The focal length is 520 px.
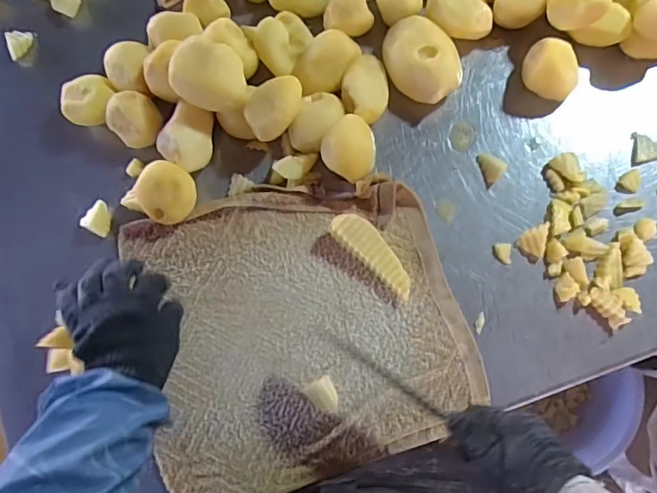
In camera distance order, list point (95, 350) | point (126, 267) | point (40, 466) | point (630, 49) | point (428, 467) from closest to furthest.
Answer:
point (40, 466) → point (95, 350) → point (126, 267) → point (630, 49) → point (428, 467)

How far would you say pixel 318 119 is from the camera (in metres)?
0.554

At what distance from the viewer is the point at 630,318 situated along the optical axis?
529mm

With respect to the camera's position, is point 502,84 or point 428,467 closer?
point 502,84

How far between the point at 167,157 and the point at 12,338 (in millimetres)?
262

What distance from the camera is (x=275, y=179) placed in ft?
1.870

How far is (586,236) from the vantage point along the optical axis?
54.0 centimetres

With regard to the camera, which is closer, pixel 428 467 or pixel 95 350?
pixel 95 350

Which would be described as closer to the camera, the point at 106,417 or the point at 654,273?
the point at 106,417

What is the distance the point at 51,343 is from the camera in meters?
0.550

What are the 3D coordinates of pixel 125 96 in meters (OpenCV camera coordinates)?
(-0.216, -0.160, 0.558)

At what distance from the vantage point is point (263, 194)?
1.856 ft

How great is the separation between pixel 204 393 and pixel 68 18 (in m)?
0.479

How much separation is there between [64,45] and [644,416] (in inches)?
51.63

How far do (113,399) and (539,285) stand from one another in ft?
1.399

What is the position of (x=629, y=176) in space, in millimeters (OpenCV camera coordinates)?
(333, -77, 557)

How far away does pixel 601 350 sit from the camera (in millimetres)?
528

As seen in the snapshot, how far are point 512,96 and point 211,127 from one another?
343mm

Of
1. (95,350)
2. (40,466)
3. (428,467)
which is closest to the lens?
(40,466)

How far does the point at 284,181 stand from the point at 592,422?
108.7cm

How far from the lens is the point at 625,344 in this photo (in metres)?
0.529

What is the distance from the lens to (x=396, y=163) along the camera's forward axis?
0.577m

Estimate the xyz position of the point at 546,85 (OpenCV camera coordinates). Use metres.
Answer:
(0.236, -0.173, 0.548)
